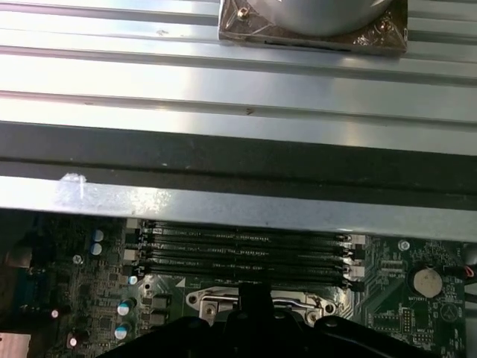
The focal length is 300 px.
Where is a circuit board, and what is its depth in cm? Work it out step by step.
Pixel: (93, 276)
Edges: (17, 286), (463, 286)
Apparent span = 463 − 17 = 446 px
Real span ≈ 30.4 cm
Depth = focal length × real span ÷ apparent span = 300 × 30.4 ÷ 446 = 20.4 cm
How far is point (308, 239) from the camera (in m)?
0.199
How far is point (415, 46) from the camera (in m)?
0.256
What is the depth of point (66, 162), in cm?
6.3
